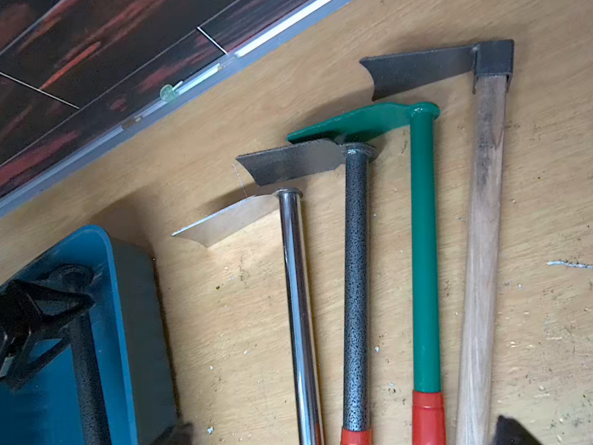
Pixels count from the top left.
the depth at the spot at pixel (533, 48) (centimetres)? 31.0 centimetres
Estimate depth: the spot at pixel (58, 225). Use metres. 0.606 metres
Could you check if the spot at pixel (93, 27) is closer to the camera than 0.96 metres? yep
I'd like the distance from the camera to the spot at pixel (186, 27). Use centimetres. 47.7 centimetres
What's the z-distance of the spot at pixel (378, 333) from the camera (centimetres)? 31.9 centimetres
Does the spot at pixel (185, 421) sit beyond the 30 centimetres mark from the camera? yep
